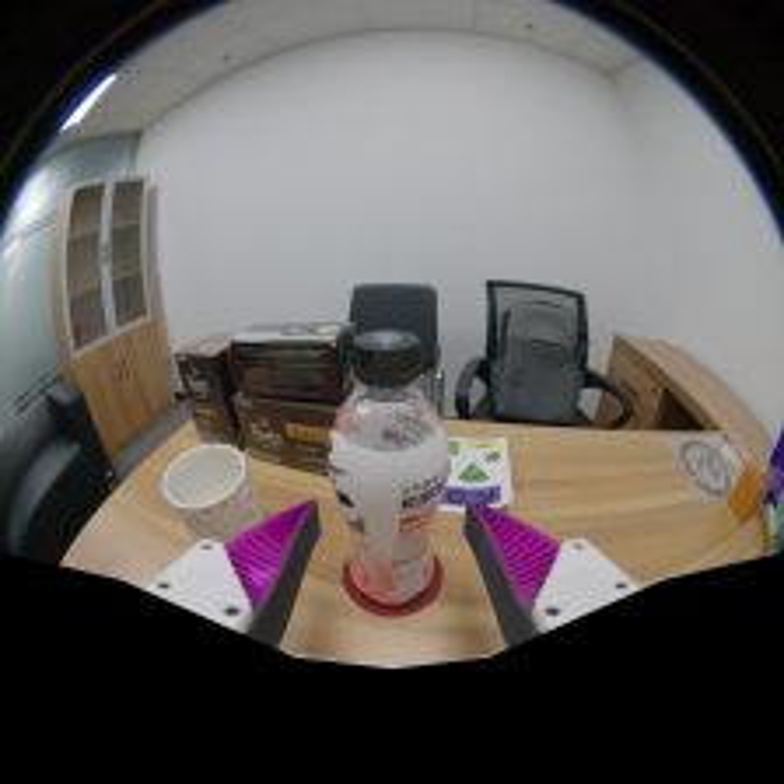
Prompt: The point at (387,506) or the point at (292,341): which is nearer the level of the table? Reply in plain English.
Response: The one that's lower is the point at (387,506).

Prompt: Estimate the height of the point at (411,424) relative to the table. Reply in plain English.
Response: Measured up from the table, the point at (411,424) is at 18.1 centimetres.

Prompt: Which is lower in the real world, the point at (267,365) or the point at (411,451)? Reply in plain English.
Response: Of the point at (267,365) and the point at (411,451), the point at (267,365) is lower.

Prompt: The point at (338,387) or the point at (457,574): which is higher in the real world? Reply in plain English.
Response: Of the point at (338,387) and the point at (457,574), the point at (338,387) is higher.

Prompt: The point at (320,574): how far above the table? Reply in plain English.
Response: Relative to the table, the height of the point at (320,574) is 0.0 centimetres.

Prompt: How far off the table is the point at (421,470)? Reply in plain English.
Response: Relative to the table, the height of the point at (421,470) is 16.1 centimetres.

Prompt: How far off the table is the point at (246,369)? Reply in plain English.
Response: The point at (246,369) is 13.6 centimetres above the table.

